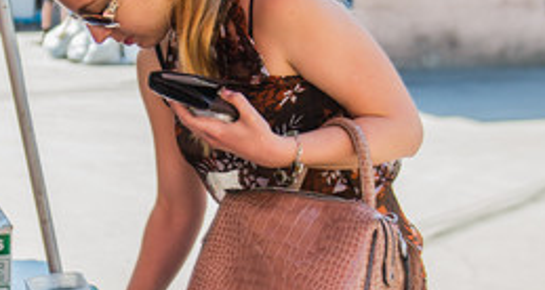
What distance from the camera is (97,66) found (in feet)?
50.3

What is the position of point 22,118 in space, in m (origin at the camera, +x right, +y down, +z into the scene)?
(-0.79, -0.08, 3.62)

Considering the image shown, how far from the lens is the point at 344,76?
6.30 ft

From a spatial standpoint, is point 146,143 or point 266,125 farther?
point 146,143

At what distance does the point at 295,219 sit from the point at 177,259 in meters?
0.55

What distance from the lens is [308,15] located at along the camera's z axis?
6.25 feet

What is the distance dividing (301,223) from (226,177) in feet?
0.78

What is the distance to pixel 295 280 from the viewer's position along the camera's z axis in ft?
6.08

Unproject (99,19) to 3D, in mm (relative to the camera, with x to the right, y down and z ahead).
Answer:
(-302, -220, 2011)

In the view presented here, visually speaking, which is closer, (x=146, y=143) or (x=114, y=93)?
(x=146, y=143)

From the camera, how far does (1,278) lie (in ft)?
10.7

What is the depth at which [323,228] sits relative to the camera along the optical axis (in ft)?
6.10

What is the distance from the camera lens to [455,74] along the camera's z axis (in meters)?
14.9

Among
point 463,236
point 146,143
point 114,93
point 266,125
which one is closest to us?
point 266,125

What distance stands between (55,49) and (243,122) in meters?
15.1

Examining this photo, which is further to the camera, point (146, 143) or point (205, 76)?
point (146, 143)

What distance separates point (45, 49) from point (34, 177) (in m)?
13.9

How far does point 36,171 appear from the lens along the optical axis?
3609 mm

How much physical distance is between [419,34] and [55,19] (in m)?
8.90

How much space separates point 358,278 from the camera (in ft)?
6.03

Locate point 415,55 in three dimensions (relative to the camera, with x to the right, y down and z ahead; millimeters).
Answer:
(1858, -1170, 15454)

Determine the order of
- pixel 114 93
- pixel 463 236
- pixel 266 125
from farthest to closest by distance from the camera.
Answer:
pixel 114 93, pixel 463 236, pixel 266 125

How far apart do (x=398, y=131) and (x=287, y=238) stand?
0.87 feet
